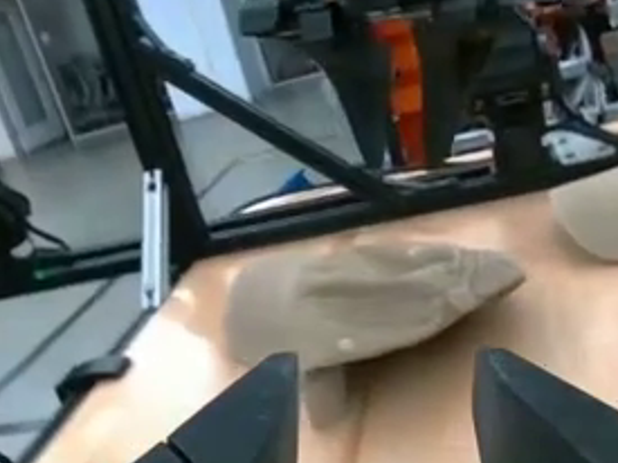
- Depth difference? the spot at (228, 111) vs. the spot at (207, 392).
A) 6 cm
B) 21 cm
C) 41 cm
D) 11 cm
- B) 21 cm
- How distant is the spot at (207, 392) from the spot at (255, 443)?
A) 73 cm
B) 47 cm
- B) 47 cm
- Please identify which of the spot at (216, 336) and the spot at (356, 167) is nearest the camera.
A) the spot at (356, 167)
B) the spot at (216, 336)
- B) the spot at (216, 336)
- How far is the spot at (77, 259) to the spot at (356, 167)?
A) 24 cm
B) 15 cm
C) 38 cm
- C) 38 cm
